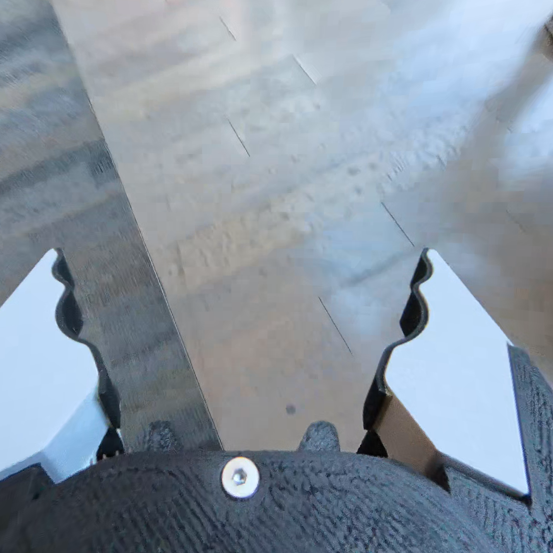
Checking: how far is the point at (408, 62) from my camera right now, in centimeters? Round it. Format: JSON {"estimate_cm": 112}
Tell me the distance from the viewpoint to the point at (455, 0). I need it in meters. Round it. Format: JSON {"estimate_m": 1.22}
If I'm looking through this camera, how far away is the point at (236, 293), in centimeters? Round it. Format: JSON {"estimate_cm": 87}
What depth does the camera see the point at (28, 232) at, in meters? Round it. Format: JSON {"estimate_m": 0.90}
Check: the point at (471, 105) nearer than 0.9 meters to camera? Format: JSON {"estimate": false}
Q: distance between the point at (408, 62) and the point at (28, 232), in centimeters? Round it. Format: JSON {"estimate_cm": 141}
